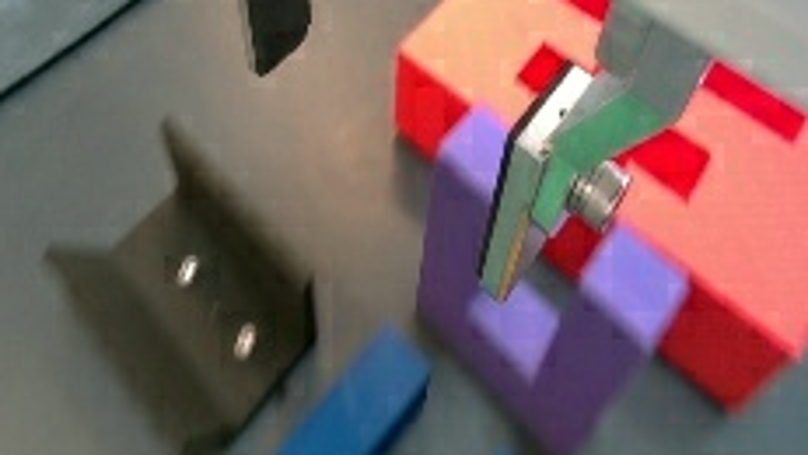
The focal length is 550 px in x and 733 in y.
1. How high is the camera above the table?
The camera is at 27.0 centimetres.
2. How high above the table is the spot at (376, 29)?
It's 0.0 centimetres up.
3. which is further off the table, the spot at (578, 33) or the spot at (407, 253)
The spot at (578, 33) is higher.
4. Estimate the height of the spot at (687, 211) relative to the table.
Its height is 5.4 centimetres.
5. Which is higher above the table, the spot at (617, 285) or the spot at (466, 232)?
The spot at (617, 285) is higher.
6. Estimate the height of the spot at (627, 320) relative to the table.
It's 9.9 centimetres up.
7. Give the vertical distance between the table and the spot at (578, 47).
It's 5.3 centimetres up.
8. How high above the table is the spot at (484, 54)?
It's 5.3 centimetres up.
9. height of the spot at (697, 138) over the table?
It's 5.4 centimetres up.
